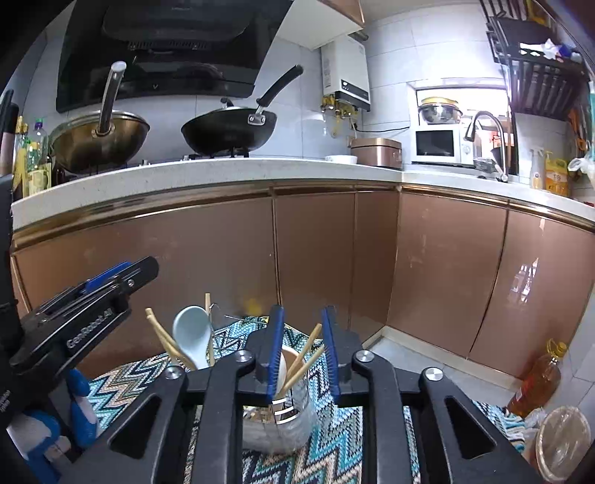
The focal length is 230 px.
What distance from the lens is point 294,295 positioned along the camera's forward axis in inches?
23.08

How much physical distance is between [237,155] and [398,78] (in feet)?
4.207

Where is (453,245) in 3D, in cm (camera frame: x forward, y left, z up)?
(71.9, -55.8, 3.1)

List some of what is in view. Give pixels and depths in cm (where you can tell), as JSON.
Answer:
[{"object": "yellow cap", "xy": [561, 349]}, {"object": "white microwave oven", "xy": [439, 145], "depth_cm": 106.5}, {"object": "copper rice cooker", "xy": [378, 151], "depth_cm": 114.3}, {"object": "black range hood", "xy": [167, 52]}, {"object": "black handle", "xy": [280, 86], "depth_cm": 46.2}, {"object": "steel handle", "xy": [109, 99]}]

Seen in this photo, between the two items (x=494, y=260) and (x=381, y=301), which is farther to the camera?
(x=381, y=301)

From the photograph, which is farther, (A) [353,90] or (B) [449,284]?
(A) [353,90]

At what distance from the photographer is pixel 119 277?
11.1 cm

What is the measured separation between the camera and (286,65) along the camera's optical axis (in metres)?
0.961

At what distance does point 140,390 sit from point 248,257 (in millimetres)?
344

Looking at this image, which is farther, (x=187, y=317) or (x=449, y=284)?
(x=449, y=284)

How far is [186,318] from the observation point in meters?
0.196

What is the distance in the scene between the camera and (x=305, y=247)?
1.885ft

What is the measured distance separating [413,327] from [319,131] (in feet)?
3.833

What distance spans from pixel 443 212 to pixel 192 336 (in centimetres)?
85.4

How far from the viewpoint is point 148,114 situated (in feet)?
2.098

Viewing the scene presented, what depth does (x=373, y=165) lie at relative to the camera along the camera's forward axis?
1.178 metres

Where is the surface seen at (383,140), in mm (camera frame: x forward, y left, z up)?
(1113, -448, 628)

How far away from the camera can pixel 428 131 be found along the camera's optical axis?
109.2 cm
